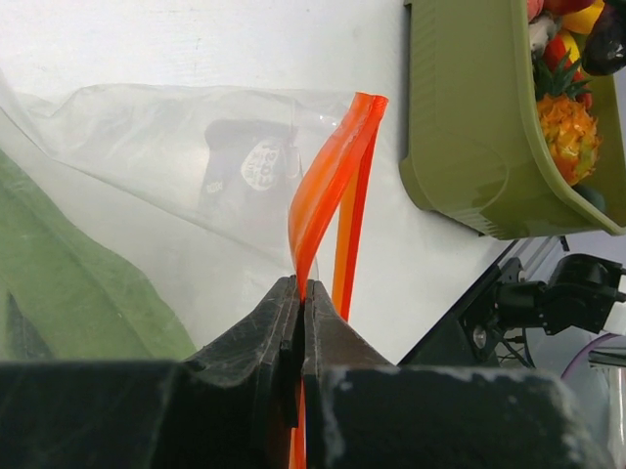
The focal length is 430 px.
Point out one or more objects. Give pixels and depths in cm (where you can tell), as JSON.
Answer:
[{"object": "zipper", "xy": [329, 187]}, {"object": "bag", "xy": [142, 137], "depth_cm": 31.1}]

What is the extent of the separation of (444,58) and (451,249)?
23.3 centimetres

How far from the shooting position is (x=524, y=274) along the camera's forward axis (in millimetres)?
661

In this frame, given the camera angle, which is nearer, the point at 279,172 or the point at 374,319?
the point at 279,172

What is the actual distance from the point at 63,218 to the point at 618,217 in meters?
0.584

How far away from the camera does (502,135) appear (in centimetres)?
39.1

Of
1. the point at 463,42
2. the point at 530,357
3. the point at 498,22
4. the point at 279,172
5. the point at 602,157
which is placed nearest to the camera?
the point at 279,172

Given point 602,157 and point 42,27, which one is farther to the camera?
point 602,157

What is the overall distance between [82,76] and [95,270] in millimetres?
134

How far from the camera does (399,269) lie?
47.2 centimetres

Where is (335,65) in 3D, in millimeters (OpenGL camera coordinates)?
(25, 184, -463)

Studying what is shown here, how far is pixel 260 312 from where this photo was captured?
0.354 feet

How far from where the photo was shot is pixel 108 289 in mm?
273

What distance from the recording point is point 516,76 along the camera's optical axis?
37.8 cm

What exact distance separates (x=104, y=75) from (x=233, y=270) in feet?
0.553

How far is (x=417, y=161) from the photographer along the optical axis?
0.476 m

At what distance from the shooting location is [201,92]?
34.9cm

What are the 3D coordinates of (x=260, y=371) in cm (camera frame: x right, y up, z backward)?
(-0.9, -2.3, -7.1)
